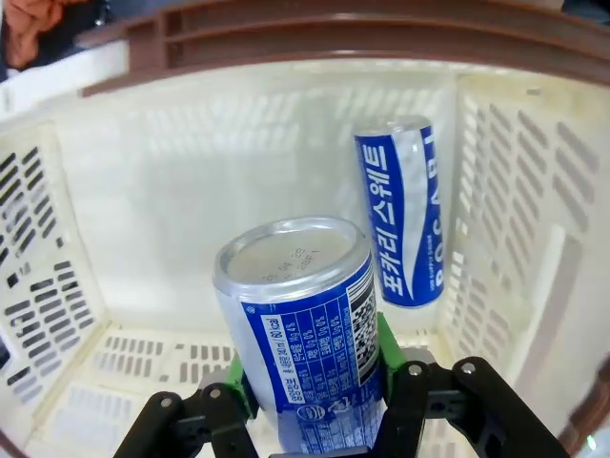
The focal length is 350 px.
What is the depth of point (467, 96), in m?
0.21
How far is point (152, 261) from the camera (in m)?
0.31
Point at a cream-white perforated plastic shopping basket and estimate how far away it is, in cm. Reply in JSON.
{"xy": [128, 183], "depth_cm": 27.7}
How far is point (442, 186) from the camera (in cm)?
25.6
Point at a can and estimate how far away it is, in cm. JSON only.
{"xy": [293, 279], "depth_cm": 9.2}
